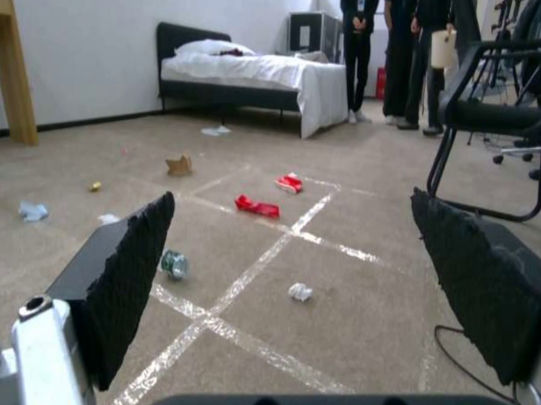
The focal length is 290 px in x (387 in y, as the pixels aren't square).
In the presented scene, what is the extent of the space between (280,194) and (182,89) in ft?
8.013

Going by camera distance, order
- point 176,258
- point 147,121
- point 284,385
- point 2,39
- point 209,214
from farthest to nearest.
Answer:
1. point 147,121
2. point 2,39
3. point 209,214
4. point 176,258
5. point 284,385

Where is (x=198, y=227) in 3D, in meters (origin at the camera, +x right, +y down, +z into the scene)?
(-0.300, 0.077, 1.232)

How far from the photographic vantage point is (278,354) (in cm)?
69.7

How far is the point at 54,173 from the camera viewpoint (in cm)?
171.3

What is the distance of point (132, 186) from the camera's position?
159.4cm

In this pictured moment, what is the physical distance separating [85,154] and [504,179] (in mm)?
2985

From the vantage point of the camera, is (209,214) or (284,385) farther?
(209,214)

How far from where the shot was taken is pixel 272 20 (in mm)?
5656

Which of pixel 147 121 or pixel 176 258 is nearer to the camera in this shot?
pixel 176 258

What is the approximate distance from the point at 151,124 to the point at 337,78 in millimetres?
2067

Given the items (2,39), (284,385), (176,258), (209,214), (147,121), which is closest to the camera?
(284,385)

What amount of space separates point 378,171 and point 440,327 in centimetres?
131.2

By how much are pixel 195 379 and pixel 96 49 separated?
3174 mm

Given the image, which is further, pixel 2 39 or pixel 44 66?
pixel 44 66

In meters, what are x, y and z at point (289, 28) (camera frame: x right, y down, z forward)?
(0.405, -2.751, 6.149)

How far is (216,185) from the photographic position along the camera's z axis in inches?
65.14

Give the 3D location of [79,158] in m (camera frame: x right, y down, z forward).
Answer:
(-1.298, -0.224, 1.985)

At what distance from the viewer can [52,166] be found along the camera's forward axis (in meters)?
1.840

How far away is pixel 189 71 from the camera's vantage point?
3.378 metres

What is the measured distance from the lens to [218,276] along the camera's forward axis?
3.108 ft

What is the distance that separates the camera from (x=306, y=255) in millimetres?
1071

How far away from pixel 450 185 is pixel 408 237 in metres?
0.938
